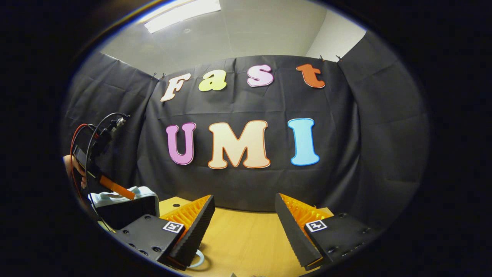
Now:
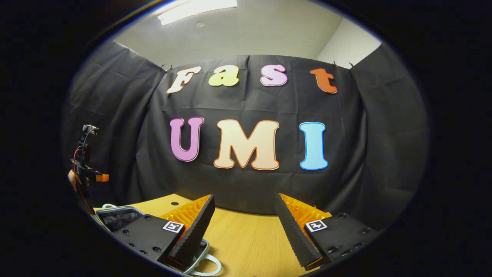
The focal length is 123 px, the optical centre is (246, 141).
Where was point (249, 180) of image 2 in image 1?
[243, 179]
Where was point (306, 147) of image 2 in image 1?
[296, 143]
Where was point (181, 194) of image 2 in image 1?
[182, 196]
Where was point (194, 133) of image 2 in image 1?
[188, 138]
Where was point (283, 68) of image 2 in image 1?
[268, 68]
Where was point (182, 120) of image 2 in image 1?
[176, 126]
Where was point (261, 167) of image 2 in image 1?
[253, 166]
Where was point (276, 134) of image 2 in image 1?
[265, 133]
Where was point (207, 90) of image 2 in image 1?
[198, 96]
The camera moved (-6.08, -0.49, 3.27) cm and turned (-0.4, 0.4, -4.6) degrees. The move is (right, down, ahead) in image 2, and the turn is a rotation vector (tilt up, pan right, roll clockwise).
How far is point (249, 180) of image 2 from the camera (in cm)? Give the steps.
Same point in image 1: (243, 179)
Lens distortion: too large to triangulate
Depth by eye ≈ 67.0 cm
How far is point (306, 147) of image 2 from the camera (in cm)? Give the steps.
Same point in image 1: (296, 143)
Lens distortion: too large to triangulate
Depth by eye ≈ 65.3 cm
